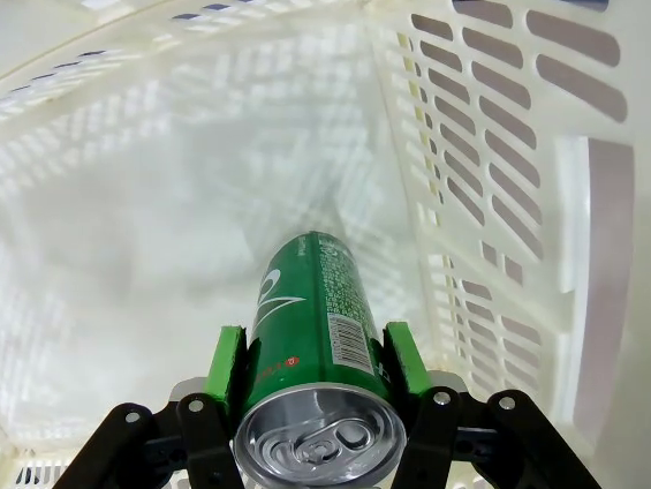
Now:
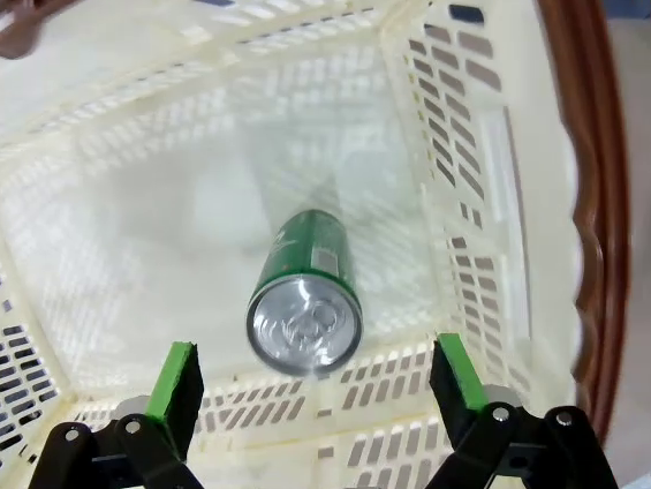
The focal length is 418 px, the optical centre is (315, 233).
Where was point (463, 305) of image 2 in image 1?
[471, 355]
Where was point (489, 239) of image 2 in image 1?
[536, 304]
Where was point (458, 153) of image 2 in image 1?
[494, 183]
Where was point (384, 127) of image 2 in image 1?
[369, 129]
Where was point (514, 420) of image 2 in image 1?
on the gripper
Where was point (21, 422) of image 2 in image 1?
out of view
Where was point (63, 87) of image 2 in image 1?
out of view
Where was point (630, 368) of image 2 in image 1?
hidden
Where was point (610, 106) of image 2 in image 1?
moved
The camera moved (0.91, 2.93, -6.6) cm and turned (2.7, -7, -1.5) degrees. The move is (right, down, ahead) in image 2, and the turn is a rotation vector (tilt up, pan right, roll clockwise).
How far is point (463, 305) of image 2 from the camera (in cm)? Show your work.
Match in image 1: (471, 355)
Lens distortion: too large to triangulate
Estimated depth: about 26.2 cm
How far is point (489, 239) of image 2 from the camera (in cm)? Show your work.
Match in image 1: (536, 304)
Lens distortion: too large to triangulate
Estimated depth: about 18.0 cm
